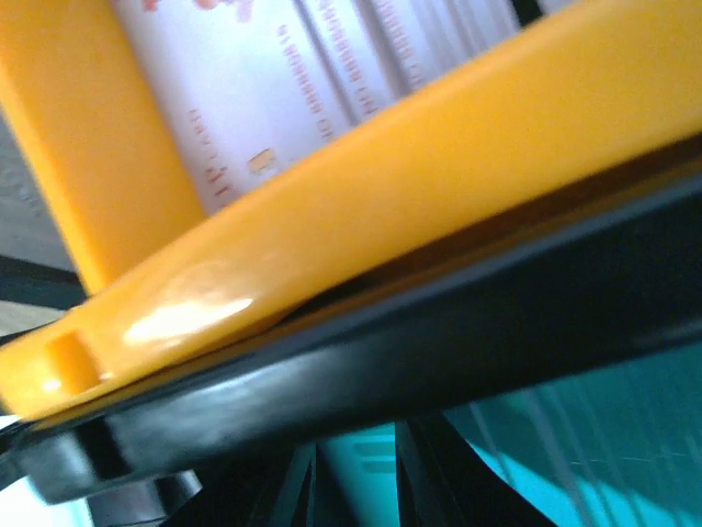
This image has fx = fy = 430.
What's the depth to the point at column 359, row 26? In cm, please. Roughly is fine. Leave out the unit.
8

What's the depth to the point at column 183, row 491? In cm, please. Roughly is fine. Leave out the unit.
15

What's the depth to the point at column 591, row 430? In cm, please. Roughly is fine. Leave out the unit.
9

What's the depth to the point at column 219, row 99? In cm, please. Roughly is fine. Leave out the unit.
10

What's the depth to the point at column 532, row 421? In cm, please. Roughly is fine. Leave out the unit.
9

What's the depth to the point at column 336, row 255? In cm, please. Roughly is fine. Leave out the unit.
3

